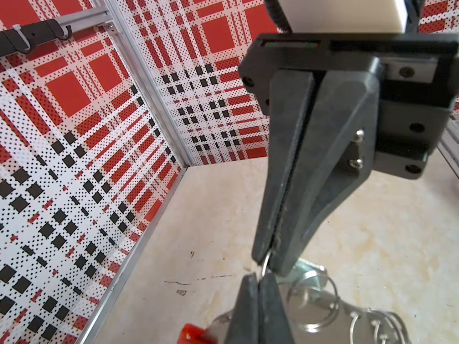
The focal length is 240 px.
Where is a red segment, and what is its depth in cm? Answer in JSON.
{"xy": [69, 93], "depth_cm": 50.6}
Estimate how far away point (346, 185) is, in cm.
12.6
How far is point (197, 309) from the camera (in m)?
0.434
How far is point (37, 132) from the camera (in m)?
0.446
